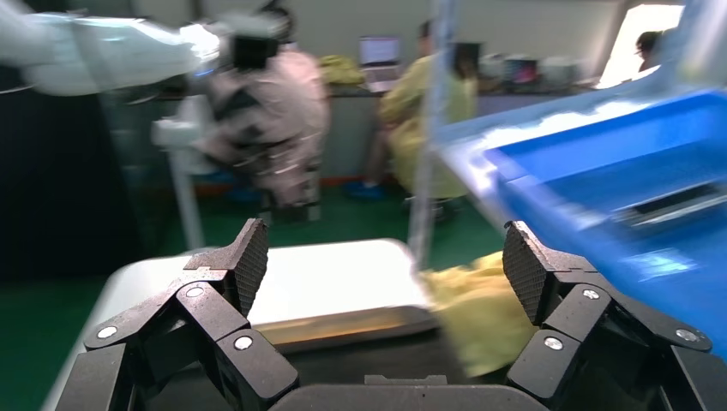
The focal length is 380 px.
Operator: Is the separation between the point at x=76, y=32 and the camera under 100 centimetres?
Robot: Yes.
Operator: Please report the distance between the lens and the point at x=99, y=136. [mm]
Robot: 1508 millimetres.
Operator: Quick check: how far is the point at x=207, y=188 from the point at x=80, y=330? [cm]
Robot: 124.5 centimetres.
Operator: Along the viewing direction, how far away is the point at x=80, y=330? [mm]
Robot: 1594 millimetres.
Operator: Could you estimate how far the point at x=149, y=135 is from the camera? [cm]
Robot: 202.5 centimetres.
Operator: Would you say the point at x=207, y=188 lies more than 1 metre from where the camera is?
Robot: Yes.
